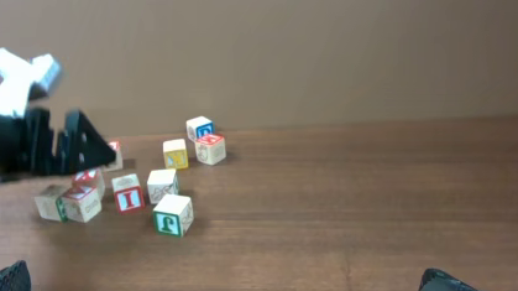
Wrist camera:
<question>After a horizontal flip of the picture, which one should I tell a viewer is the leftmost, the pale wooden cube at (x=209, y=145) or the red-faced cube at (x=130, y=201)?</question>
<answer>The pale wooden cube.</answer>
<question>In the horizontal range covered by the red-faced cube at (x=130, y=201) and the pale wooden cube at (x=209, y=145), is the red-faced cube at (x=130, y=201) at the left or right end?</question>
<answer>Left.</answer>
<question>Would a gripper starting at the right edge of the image have less or more risk of hitting the pale picture cube at (x=173, y=213) than one at the left edge?</question>
<answer>Less.</answer>
<question>Is the pale picture cube at (x=173, y=213)'s pixel x-coordinate greater than half the image width?</question>
<answer>No.</answer>
